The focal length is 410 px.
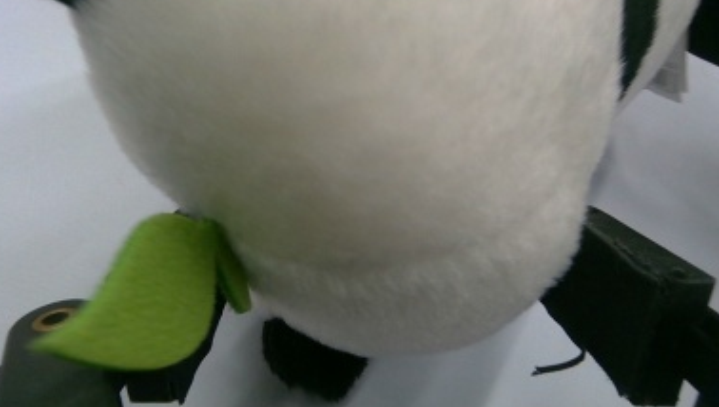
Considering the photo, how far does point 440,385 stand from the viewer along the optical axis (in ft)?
0.432

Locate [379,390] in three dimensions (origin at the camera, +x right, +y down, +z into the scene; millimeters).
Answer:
(6, 57, 125)

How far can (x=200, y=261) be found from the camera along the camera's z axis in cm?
6.2

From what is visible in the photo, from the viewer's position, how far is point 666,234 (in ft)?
0.693

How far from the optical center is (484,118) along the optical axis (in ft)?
0.166

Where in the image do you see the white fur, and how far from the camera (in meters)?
(352, 162), 0.050 meters

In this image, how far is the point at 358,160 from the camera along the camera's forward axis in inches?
1.95

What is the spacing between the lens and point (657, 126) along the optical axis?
0.286 meters

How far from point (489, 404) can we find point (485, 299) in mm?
86

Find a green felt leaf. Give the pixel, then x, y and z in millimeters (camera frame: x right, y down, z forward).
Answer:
[149,290], at (-29, 12, 56)

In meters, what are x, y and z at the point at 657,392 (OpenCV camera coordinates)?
(0.053, 0.034, 0.075)

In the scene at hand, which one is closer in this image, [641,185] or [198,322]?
[198,322]

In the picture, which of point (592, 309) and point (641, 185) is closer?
point (592, 309)

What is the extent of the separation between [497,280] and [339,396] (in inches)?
3.07

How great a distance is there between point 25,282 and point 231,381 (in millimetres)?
67

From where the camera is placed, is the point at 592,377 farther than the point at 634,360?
Yes

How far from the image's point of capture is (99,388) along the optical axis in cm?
5.1

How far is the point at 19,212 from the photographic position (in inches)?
5.10
